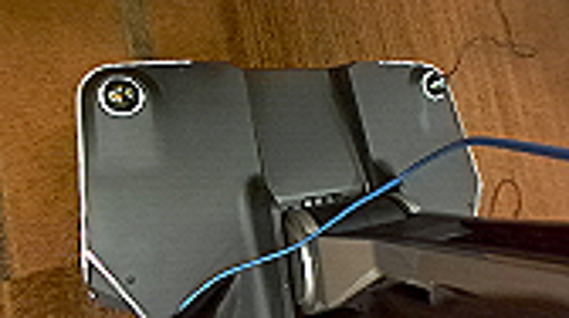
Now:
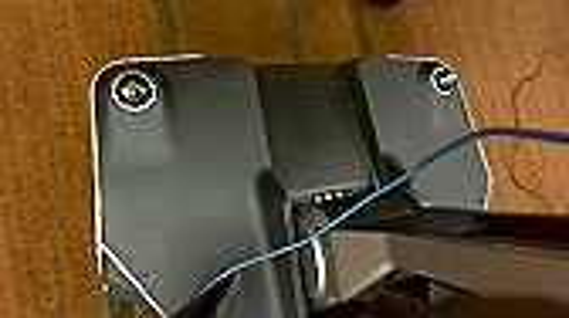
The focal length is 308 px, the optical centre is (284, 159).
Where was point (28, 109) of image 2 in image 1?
[14, 113]
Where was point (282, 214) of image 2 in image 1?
[272, 221]
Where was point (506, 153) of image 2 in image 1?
[496, 157]
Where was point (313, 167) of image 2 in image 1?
[303, 172]
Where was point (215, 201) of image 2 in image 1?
[203, 206]
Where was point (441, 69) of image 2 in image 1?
[432, 73]
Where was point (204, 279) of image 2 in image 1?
[193, 285]
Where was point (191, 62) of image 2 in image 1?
[180, 66]
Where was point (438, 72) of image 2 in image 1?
[429, 76]
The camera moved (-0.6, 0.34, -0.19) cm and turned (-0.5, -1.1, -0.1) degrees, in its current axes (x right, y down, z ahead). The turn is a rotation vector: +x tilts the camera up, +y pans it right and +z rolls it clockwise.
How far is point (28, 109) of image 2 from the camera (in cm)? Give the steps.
In image 1: (14, 113)
Lens distortion: small
Without the rotation = (14, 113) rotated by (0.5, 1.1, 0.1) degrees = (24, 111)
Parallax in x = 24 − 28 = -4 px, too small to triangulate
Depth ≈ 59.6 cm
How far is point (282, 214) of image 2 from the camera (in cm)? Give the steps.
In image 1: (272, 221)
Lens distortion: small
Without the rotation = (272, 221) rotated by (0.5, 1.1, 0.1) degrees = (278, 218)
Parallax in x = 278 − 282 = -4 px, too small to triangulate
Depth ≈ 37.8 cm
